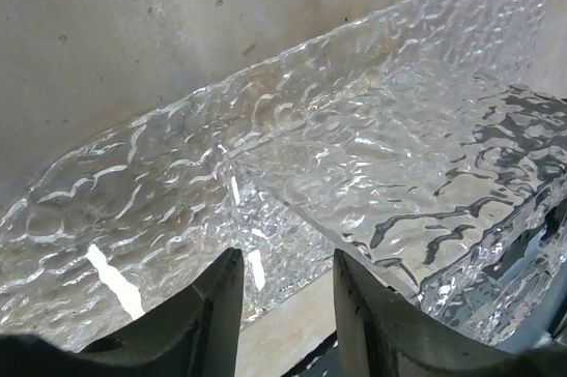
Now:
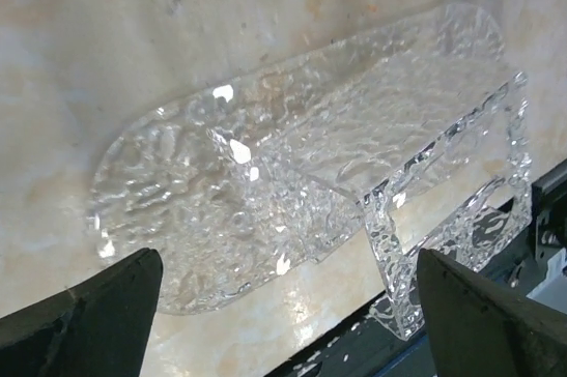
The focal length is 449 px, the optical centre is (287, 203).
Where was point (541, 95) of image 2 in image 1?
[564, 68]
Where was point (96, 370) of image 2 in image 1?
on the gripper
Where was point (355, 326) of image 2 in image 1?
[337, 342]
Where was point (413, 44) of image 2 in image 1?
[448, 16]
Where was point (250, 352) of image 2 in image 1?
out of view
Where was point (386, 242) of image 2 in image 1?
hidden
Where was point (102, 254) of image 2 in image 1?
hidden
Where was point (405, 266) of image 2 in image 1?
hidden
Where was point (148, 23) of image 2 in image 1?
[52, 6]
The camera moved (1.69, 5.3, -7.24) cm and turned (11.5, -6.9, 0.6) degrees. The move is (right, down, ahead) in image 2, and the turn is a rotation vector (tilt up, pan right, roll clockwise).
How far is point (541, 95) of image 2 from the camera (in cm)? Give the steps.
Match in image 1: (564, 68)
Lens distortion: small
Corrected for the turn = (564, 68) rotated by (-11.5, 6.9, -0.6) degrees = (630, 151)
Parallax in x = 630 − 541 = 89 px
Pixels from centre = 630 − 287 = 343 px
Depth = (focal length × move right − pixels from centre × move ahead) / parallax = (449 × 1.69 − 343 × (-7.24)) / 89 = (758.81 − (-2483.32)) / 89 = 3242.13 / 89 = 36.4 cm
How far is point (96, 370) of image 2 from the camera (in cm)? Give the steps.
Match in image 1: it moves with the camera, so can't triangulate
Depth by eye ≈ 10.0 cm
